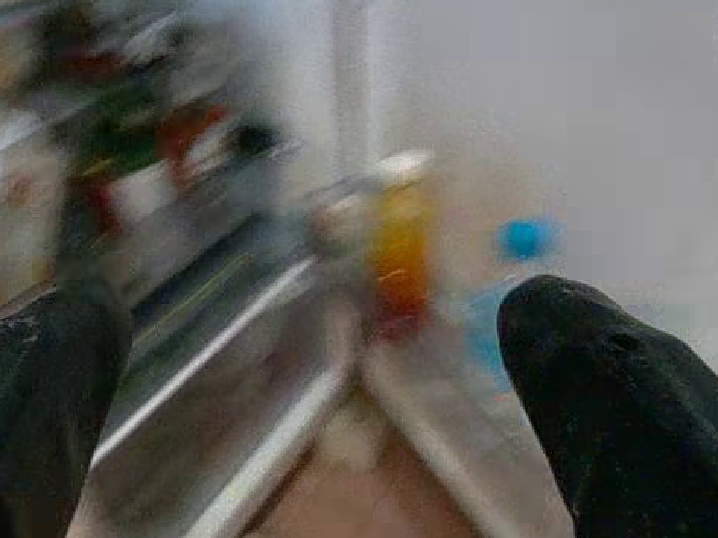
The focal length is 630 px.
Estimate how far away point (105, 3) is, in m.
0.77
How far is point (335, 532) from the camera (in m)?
0.91
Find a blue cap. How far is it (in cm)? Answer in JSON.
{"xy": [524, 240], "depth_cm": 39.8}
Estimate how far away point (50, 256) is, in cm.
63.6
